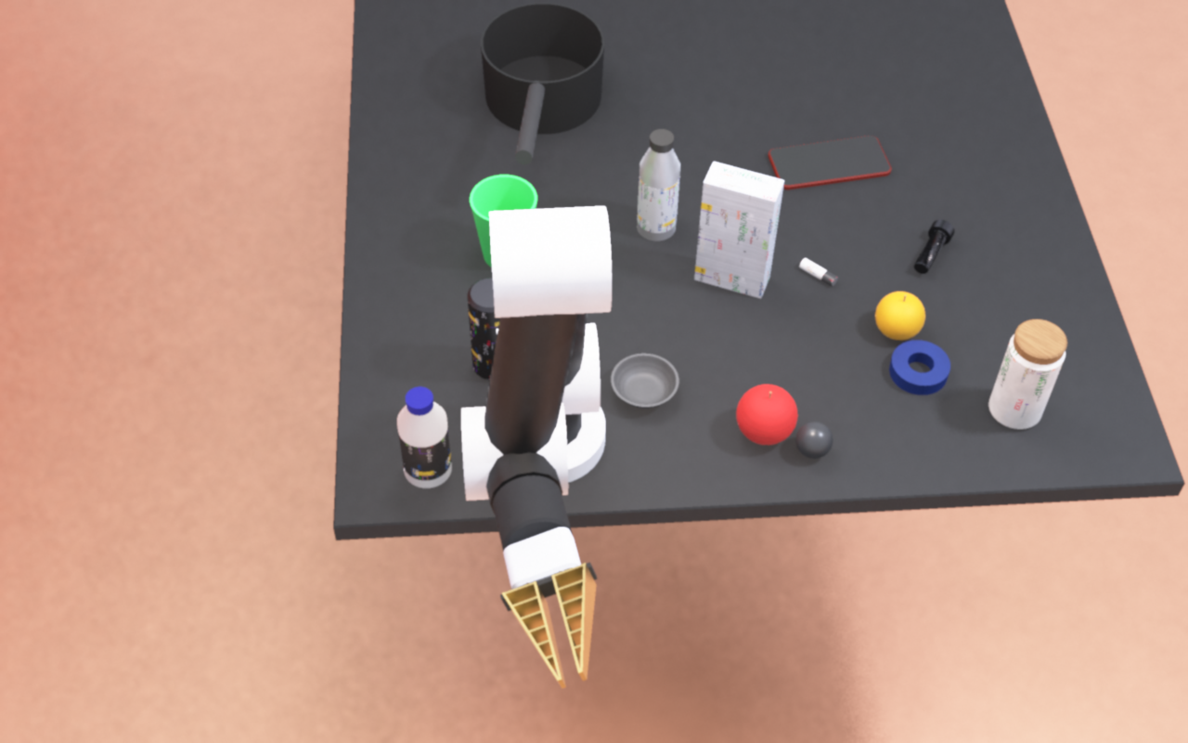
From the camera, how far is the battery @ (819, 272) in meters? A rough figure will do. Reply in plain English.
Roughly 2.0 m.
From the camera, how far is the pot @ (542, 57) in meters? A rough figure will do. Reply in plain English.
Roughly 2.2 m.
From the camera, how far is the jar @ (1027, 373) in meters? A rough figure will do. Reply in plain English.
Roughly 1.8 m.
